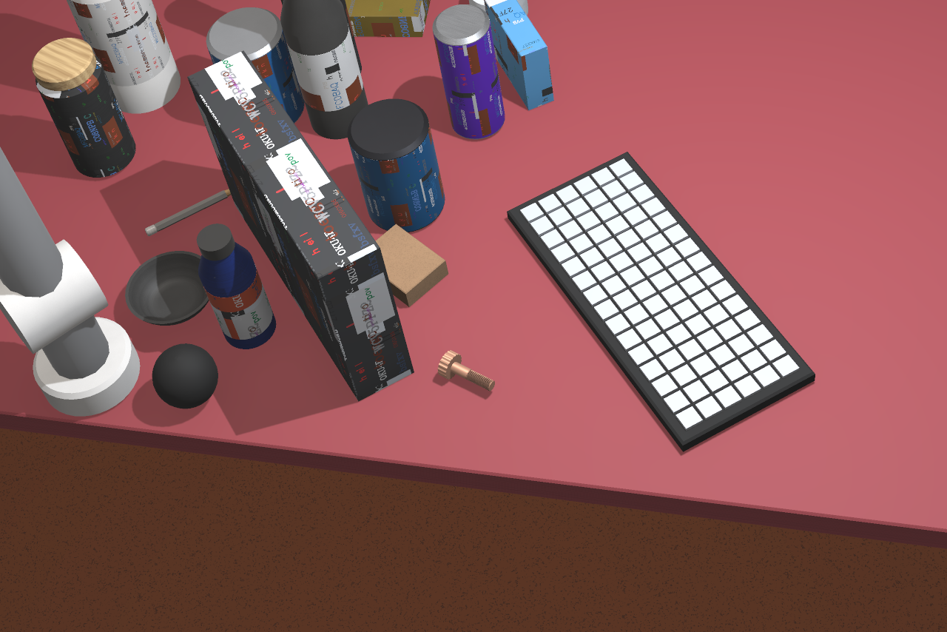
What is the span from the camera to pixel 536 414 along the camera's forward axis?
4.596ft

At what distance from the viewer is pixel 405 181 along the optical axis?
1.48m

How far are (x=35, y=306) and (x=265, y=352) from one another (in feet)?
0.71

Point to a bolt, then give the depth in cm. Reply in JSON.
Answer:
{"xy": [455, 367], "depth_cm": 142.0}

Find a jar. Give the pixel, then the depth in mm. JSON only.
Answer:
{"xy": [83, 107], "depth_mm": 1547}

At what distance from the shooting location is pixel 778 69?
160.2 centimetres

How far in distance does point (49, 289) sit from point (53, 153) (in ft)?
1.13

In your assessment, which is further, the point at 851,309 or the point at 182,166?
the point at 182,166

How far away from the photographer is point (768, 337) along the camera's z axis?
4.583 ft

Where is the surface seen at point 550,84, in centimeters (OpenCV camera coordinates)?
(7.5, -22.4, 159.6)

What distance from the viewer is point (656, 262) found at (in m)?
1.46

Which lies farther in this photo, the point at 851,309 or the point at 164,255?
the point at 164,255

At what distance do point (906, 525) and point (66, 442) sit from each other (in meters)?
1.42

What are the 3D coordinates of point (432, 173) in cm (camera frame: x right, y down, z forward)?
(-3.7, -12.9, 149.8)

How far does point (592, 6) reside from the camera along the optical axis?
66.39 inches

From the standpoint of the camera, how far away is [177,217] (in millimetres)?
1576

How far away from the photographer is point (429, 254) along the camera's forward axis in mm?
1492

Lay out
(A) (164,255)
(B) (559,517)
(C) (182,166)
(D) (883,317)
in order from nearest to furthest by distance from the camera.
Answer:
1. (D) (883,317)
2. (A) (164,255)
3. (C) (182,166)
4. (B) (559,517)

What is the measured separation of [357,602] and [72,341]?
2.830 ft
